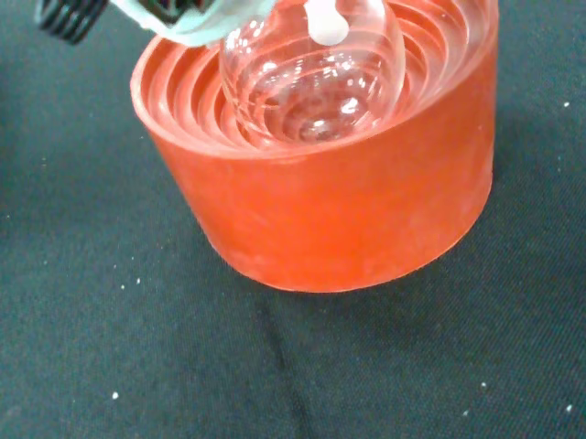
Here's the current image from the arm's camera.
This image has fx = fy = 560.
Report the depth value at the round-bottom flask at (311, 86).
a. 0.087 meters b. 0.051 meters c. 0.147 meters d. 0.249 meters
c. 0.147 meters
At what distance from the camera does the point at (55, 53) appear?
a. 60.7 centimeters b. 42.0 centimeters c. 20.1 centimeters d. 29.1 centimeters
d. 29.1 centimeters
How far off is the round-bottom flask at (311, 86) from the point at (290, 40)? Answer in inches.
0.5 inches
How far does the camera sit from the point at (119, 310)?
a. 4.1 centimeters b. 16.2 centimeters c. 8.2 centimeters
b. 16.2 centimeters
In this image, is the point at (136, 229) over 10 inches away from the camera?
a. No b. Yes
a. No
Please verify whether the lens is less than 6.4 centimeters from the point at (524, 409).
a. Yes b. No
b. No
